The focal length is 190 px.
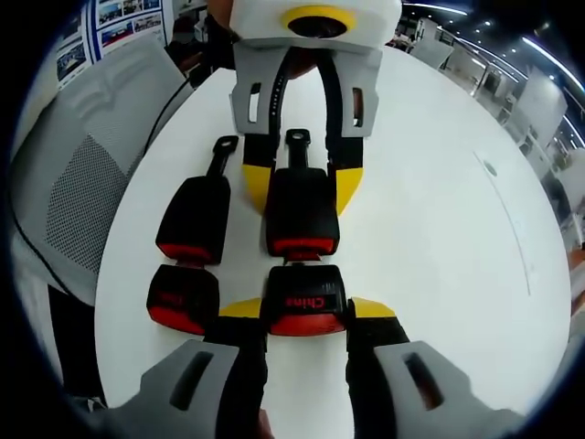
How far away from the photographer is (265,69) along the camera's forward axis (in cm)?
8.5

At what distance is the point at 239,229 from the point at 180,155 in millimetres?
140

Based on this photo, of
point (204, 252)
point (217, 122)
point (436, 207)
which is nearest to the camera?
point (204, 252)

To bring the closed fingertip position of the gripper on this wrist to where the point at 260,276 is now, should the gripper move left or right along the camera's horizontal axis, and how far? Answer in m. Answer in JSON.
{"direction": "left", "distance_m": 0.032}

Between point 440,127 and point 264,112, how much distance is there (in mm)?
378

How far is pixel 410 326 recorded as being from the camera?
0.116 metres

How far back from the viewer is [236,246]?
0.146 metres

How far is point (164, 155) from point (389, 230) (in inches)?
11.03

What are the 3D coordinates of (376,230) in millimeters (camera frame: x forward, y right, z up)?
(160, 68, -9)

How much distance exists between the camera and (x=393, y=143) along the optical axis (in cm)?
23.0

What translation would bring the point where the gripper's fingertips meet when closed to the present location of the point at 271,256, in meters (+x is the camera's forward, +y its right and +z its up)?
(0.016, -0.024, 0.034)

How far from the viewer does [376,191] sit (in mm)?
182

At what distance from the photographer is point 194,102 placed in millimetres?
273

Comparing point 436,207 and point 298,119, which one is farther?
point 298,119

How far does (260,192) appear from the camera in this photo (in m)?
0.138

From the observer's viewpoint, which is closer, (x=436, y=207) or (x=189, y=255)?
(x=189, y=255)

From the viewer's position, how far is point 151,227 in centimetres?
15.0

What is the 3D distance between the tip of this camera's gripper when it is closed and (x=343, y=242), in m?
0.060

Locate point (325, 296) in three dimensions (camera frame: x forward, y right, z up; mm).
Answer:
(108, 17, -46)

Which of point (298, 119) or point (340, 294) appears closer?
point (340, 294)

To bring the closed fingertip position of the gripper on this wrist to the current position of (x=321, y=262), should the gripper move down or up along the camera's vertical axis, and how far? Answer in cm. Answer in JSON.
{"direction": "up", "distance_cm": 3.3}

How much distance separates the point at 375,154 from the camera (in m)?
0.213

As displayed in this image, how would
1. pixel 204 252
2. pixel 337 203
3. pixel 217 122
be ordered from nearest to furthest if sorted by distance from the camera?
pixel 204 252, pixel 337 203, pixel 217 122

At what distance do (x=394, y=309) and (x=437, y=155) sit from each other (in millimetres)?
242

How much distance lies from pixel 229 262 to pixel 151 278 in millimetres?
77

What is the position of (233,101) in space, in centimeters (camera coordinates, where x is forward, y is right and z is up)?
(9.6, -3.8, 7.0)

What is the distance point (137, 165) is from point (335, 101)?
0.947ft
